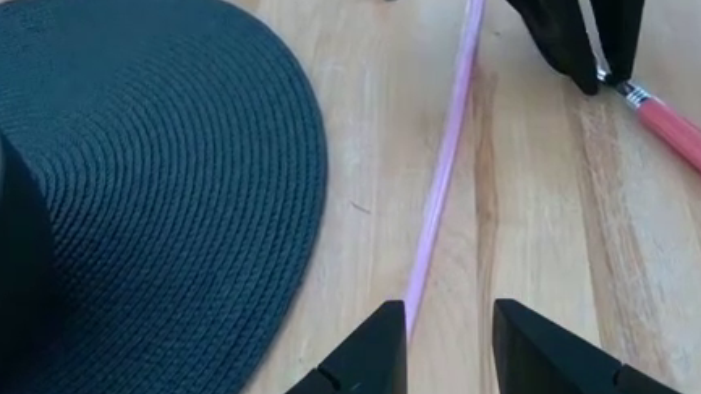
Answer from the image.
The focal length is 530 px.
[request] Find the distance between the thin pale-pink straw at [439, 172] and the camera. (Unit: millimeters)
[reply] Maybe 258 mm.
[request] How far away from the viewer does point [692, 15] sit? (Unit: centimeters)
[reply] 28.4 cm or so.
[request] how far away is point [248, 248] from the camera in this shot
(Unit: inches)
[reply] I'd say 9.9 in.
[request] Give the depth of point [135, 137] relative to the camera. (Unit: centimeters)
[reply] Maybe 30.8 cm.
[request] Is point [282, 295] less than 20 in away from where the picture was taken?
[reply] Yes
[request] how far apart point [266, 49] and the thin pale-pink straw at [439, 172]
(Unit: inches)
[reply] approx 5.6 in
